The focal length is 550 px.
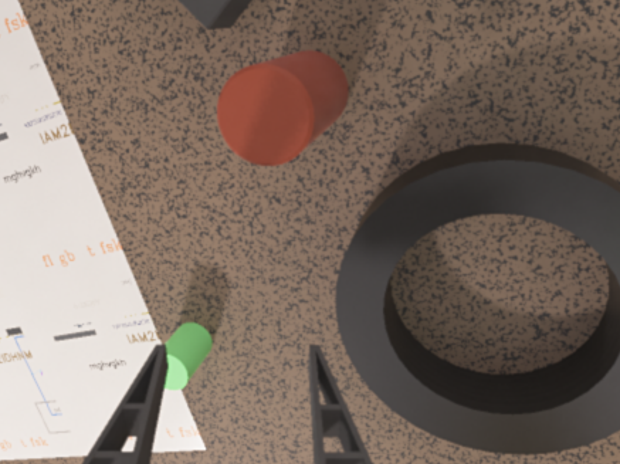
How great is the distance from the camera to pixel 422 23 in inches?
7.24

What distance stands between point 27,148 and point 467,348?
0.688 feet

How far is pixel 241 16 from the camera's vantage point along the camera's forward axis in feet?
0.647

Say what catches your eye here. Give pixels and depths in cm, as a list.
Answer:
- cap (186, 354): 23.6 cm
- cylinder (281, 105): 15.0 cm

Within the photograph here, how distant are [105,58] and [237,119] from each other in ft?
0.315

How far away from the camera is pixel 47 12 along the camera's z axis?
8.47 inches

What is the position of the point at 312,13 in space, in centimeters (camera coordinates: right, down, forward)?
(0.1, -7.7, 19.1)

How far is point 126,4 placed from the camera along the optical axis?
0.676 ft

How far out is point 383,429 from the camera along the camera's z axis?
24.9 cm

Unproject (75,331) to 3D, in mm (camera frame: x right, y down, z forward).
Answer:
(-120, 51, 276)

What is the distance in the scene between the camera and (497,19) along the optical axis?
0.585ft

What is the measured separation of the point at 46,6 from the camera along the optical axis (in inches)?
8.44

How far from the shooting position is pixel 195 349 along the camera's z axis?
0.792ft
